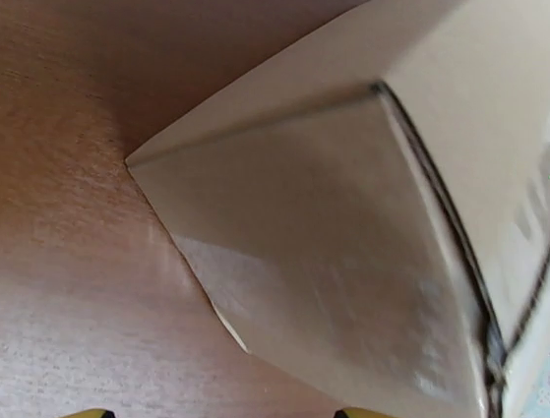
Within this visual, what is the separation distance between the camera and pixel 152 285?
0.681 feet

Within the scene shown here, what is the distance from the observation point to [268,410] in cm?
25.9

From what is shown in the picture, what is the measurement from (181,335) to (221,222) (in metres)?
0.101

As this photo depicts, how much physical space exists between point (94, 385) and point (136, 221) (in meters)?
0.091

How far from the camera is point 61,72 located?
17.3 centimetres

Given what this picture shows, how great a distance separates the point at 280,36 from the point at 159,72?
0.088 meters

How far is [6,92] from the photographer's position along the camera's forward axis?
15.7 centimetres

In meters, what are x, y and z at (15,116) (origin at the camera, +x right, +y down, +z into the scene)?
(-0.119, -0.044, 0.161)

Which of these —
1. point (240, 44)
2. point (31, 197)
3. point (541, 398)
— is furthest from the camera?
point (541, 398)

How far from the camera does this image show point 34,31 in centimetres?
16.2

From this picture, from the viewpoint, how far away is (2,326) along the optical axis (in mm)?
160

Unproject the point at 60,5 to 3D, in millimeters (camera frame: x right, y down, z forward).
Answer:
(-105, -104, 169)

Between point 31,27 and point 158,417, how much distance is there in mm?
223

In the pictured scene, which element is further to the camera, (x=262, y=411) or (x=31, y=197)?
(x=262, y=411)

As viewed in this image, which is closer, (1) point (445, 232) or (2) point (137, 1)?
(1) point (445, 232)

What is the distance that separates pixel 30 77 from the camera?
0.538 feet

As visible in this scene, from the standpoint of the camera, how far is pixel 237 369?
242mm

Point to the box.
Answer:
(406,205)
